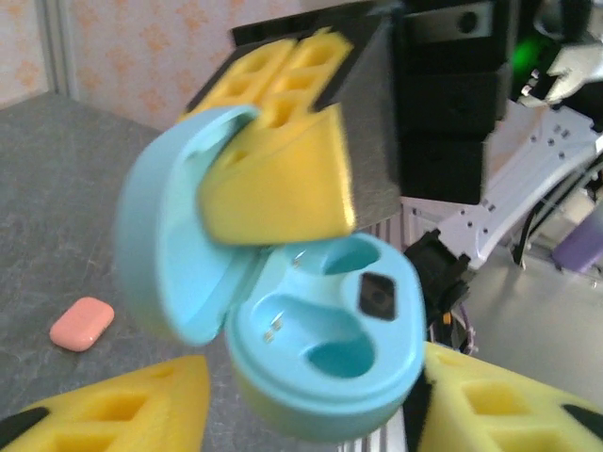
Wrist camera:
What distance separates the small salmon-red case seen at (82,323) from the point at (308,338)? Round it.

I get 40cm.

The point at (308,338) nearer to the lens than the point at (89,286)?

Yes

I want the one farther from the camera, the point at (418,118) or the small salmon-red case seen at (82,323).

The more distant is the small salmon-red case seen at (82,323).

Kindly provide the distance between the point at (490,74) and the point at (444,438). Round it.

I get 10cm.

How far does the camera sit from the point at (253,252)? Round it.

Estimated at 9cm.

